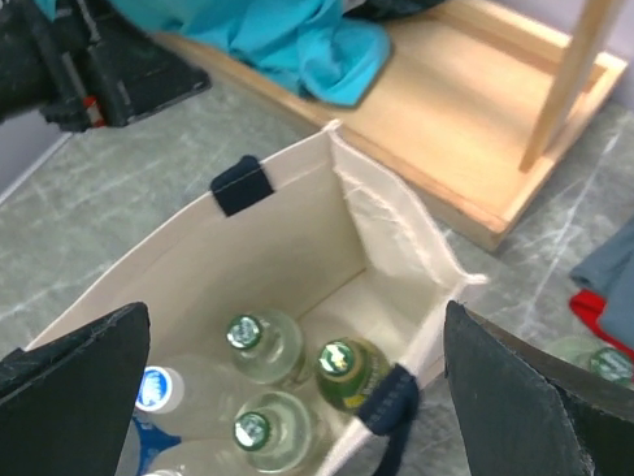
Find out if the bag @ column 289, row 241 is farther than 60 cm from the camera
Answer: no
how far apart the spot at column 498, row 21 and the bag @ column 289, row 241
Answer: 37.8 cm
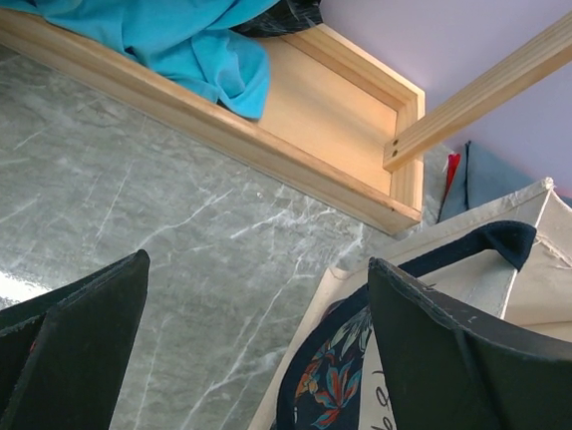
Find out if the marble table @ column 104, row 197 is farther than 20 cm from the camera
Answer: yes
how far apart the marble table @ column 104, row 197 and the spot at column 491, row 81
Answer: 42.9 cm
